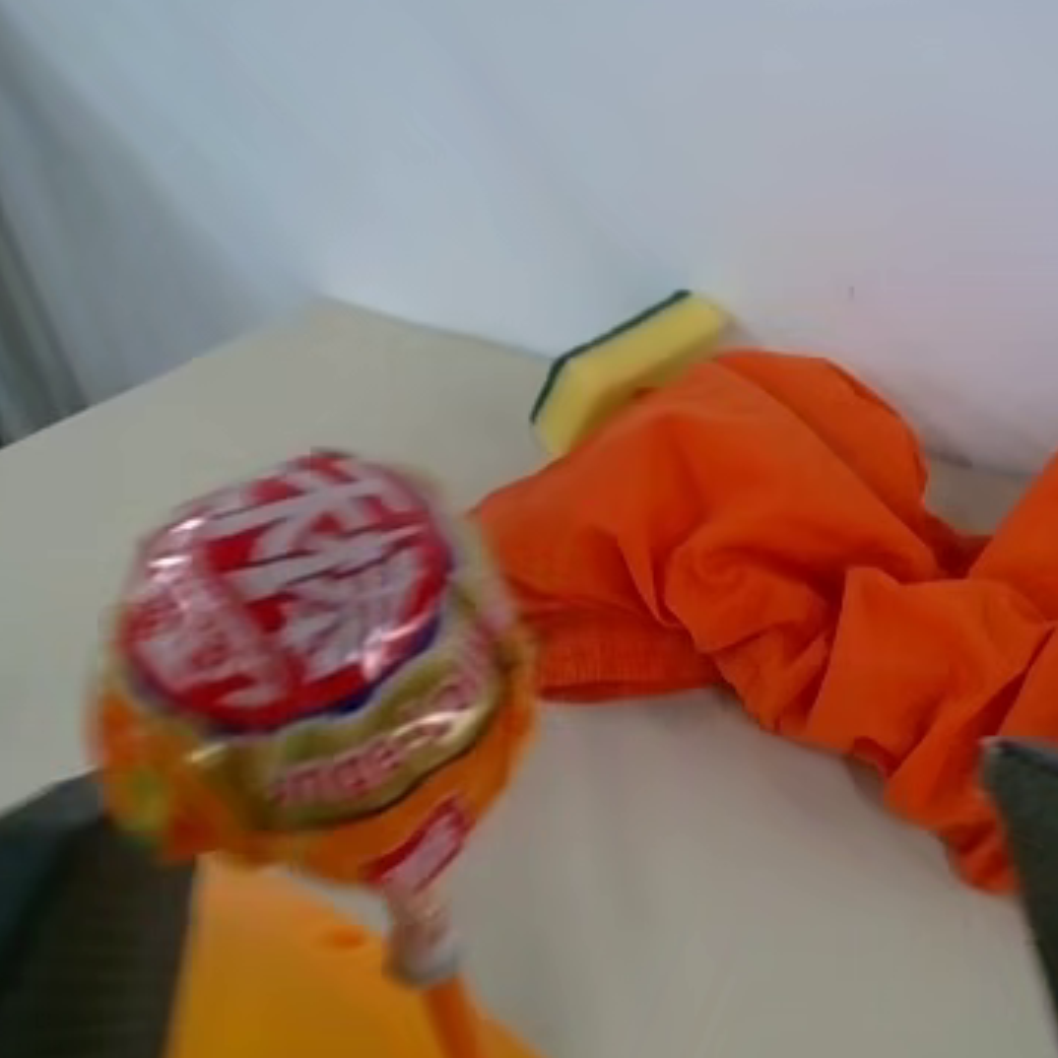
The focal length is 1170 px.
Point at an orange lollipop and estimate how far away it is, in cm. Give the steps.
Pixel: (314, 678)
Opposite edges: (101, 774), (496, 800)
Span in the image = √((496 - 101)² + (800 - 774)²) = 396 px
Real span ≈ 2.5 cm
Distance = focal length · real span / span in the image = 1170 · 2.5 / 396 = 7.4 cm
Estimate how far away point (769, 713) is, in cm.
40.0
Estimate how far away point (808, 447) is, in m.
0.430
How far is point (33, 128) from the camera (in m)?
0.998
